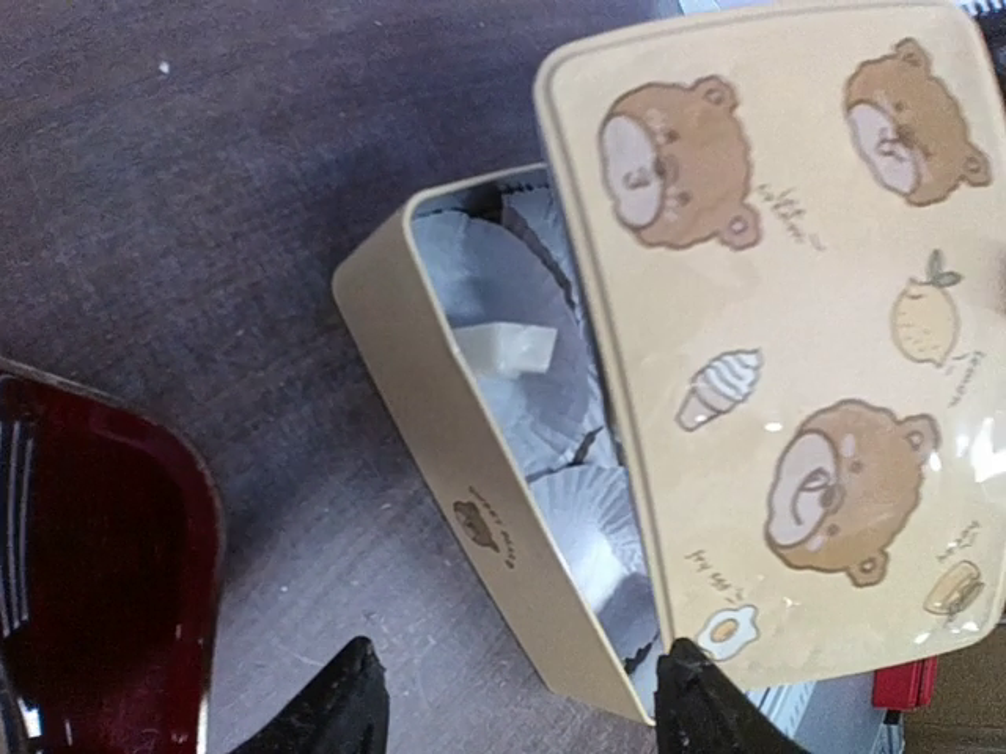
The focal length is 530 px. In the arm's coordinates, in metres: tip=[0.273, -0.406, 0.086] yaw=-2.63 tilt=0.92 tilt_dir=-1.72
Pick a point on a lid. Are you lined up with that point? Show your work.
Lid: at (780, 176)
Spot straight below the gripper: (366, 609)
Offset right in the image ≈ 0.029 m
Offset up in the image ≈ 0.097 m
Image right, in the arm's axes = (cos(yaw), sin(yaw)) = (cos(-2.63), sin(-2.63)) = (-0.872, -0.490)
Image up, in the arm's axes = (-sin(yaw), cos(yaw)) = (0.490, -0.872)
Move = offset right × image right + offset up × image up = 0.029 × (-0.872, -0.490) + 0.097 × (0.490, -0.872) = (0.022, -0.099) m
New position = tip + move = (0.273, -0.406) + (0.022, -0.099) = (0.295, -0.505) m
Distance to move = √(0.022² + (-0.099)²) = 0.101 m
Lined up (within 0.02 m)? 0.101 ≥ 0.02, so no
